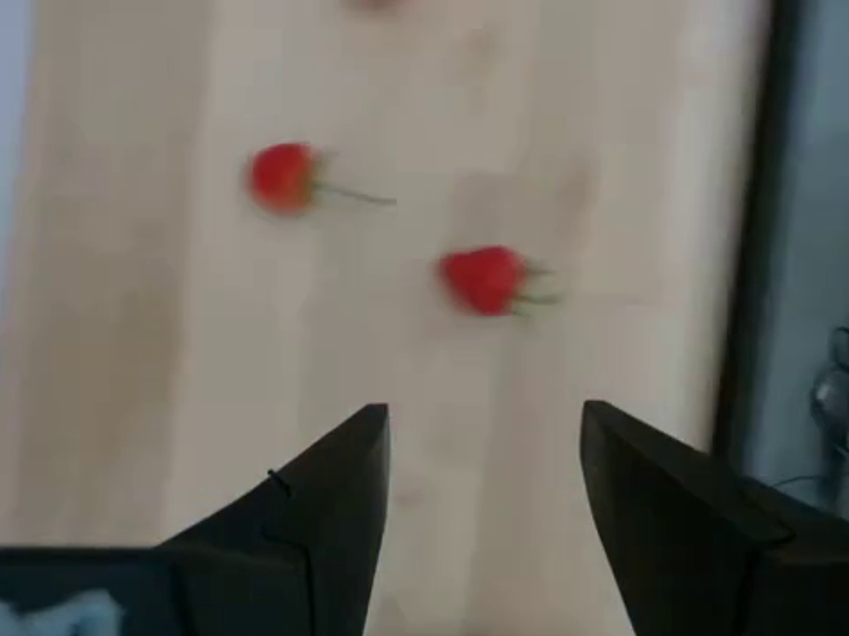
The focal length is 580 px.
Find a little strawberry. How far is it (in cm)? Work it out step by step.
Location: (487, 272)
Edge pixels: (489, 247), (502, 314)
Apparent size = sqrt((502 - 489)**2 + (314 - 247)**2) = 68 px
Real size ~ 2.9 cm
Depth = focal length * real size / apparent size = 580 * 2.9 / 68 = 24.7 cm
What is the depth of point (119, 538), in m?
0.213
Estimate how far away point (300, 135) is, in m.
0.229
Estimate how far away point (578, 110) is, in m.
0.289
